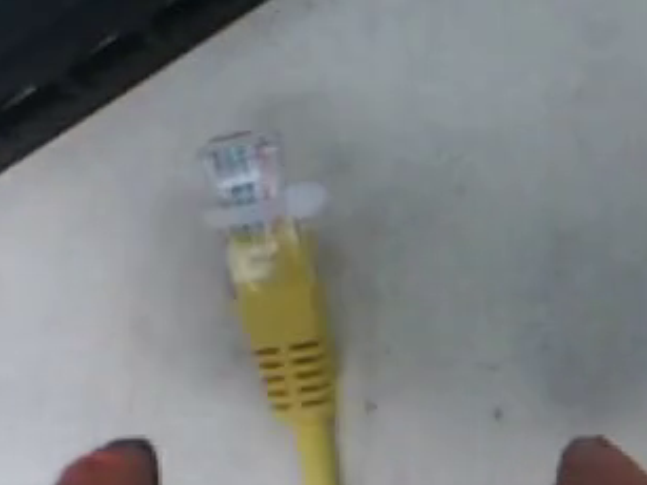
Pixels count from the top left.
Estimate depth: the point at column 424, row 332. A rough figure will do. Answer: 153 mm
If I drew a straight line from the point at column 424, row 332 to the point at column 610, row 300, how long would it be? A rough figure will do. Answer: 27 mm
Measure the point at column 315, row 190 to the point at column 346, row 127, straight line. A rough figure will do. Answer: 11 mm
